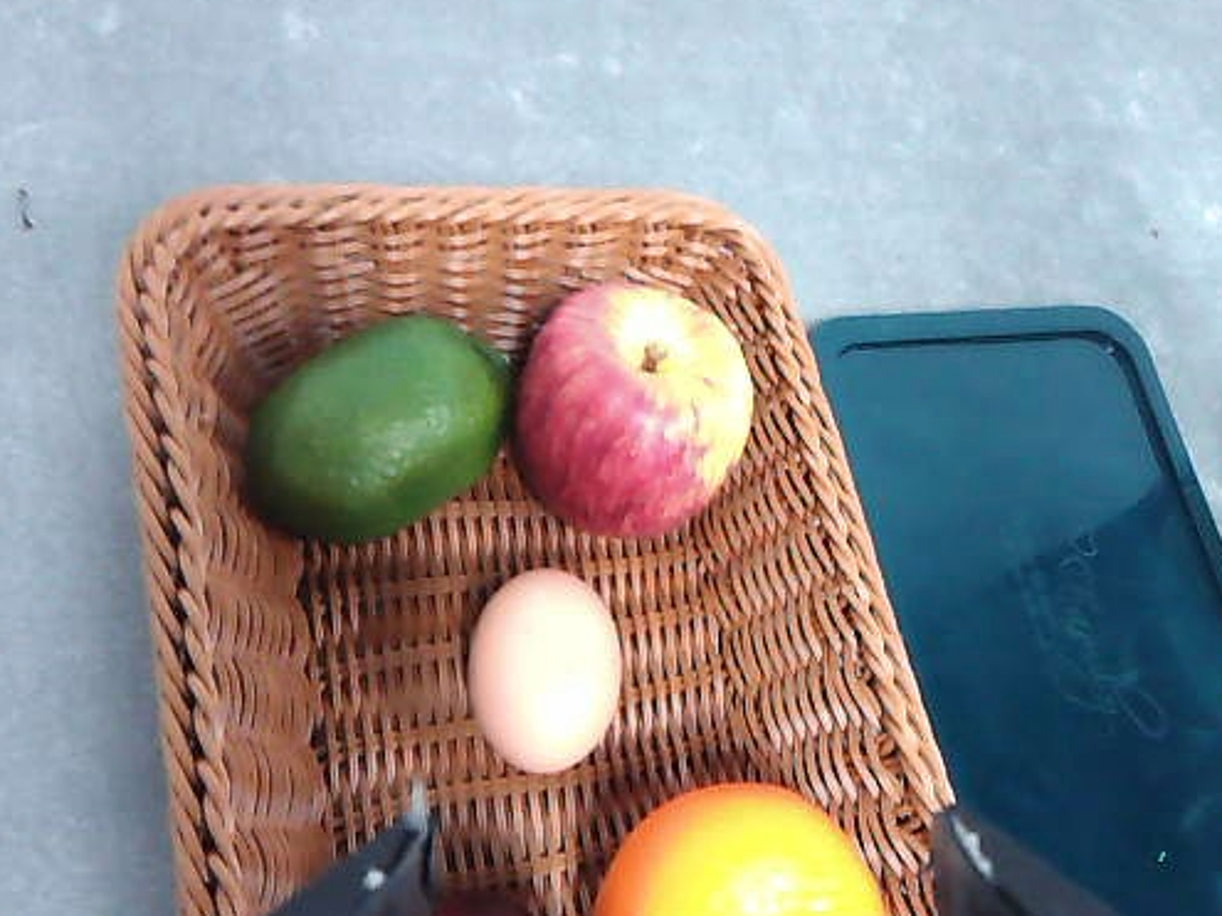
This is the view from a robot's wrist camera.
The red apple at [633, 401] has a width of 2.7in.
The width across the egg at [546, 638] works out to 1.7in.
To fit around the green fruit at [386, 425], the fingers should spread 2.1in.
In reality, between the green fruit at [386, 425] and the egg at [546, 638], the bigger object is the green fruit.
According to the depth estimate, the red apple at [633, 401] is 12.4in from the camera.
